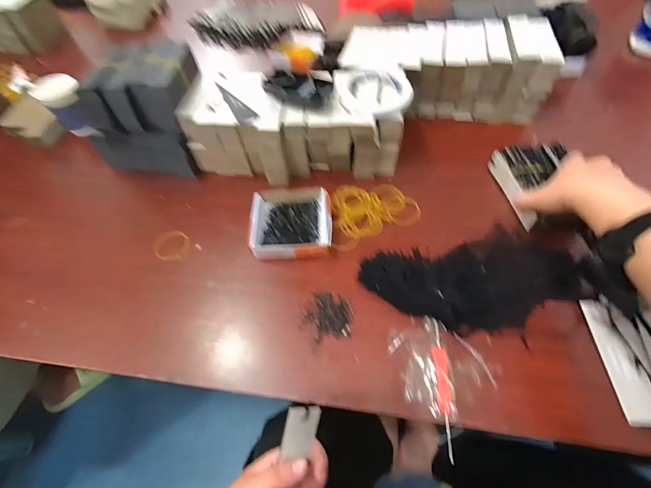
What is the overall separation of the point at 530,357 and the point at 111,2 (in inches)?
48.76

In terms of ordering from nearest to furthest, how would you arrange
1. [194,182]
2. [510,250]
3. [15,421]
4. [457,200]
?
[510,250], [457,200], [194,182], [15,421]

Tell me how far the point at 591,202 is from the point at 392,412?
0.980 feet

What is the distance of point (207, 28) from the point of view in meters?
0.867

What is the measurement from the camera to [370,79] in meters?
0.496

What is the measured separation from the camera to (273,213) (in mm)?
496

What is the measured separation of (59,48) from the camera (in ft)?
2.925

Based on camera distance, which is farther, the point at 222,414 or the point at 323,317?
the point at 222,414

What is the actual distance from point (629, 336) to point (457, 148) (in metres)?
0.364

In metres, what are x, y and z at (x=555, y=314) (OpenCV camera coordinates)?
(0.277, 0.085, 0.390)

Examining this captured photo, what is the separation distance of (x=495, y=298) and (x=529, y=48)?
42.9 centimetres

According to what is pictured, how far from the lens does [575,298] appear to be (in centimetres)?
39.6

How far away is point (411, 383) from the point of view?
35.9 centimetres

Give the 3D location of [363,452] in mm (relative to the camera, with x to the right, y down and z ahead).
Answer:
(78, 426, 661)

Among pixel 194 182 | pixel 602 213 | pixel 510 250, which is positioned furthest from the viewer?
pixel 194 182

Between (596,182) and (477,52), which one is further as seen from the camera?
(477,52)

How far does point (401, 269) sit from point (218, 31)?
2.713 feet

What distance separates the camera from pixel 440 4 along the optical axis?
67.0 cm

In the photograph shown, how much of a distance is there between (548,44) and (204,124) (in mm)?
565

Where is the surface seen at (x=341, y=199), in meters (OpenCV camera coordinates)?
(0.026, -0.071, 0.513)

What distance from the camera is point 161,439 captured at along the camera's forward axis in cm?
102.6

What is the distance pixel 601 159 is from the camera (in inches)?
16.76

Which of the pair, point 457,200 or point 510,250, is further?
point 457,200
